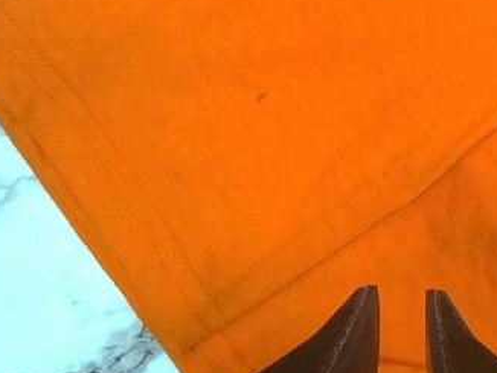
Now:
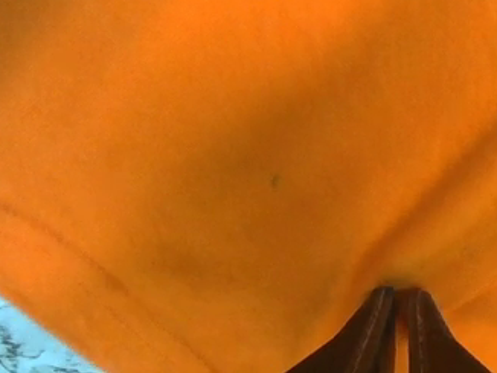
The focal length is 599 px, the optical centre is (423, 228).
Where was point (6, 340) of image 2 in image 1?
out of view
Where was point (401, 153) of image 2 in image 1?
out of view
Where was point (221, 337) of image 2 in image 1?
[38, 114]
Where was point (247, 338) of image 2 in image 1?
[58, 117]
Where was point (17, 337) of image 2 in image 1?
out of view
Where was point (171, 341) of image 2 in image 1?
out of view
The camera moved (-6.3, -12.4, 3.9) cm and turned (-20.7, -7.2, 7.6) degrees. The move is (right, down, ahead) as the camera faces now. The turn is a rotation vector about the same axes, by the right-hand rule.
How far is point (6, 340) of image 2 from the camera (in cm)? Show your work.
In image 1: out of view, so can't triangulate
Estimated depth ~ 17.0 cm
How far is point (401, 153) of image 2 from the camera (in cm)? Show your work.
In image 1: out of view, so can't triangulate
Estimated depth ~ 13.3 cm
